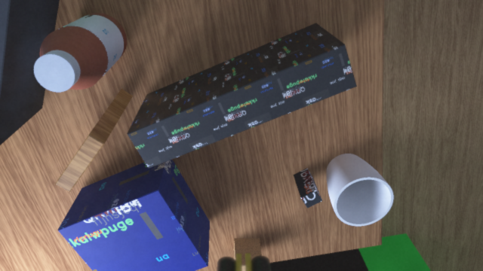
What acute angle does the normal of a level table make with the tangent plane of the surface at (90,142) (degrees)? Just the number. 89
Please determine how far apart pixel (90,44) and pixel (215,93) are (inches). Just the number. 4.4
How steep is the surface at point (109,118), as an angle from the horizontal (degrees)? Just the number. 90
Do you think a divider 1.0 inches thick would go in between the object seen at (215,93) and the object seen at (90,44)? yes
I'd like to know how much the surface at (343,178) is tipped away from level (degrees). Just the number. 87
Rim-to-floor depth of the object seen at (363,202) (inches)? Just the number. 2.7
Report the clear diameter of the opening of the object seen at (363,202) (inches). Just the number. 2.5
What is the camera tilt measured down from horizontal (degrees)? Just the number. 63
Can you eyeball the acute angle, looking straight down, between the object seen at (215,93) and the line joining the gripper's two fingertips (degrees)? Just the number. 21
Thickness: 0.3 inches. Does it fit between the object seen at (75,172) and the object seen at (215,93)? yes
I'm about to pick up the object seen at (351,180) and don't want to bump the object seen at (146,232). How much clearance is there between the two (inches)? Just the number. 6.4
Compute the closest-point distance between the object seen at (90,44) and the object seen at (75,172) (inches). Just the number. 1.2
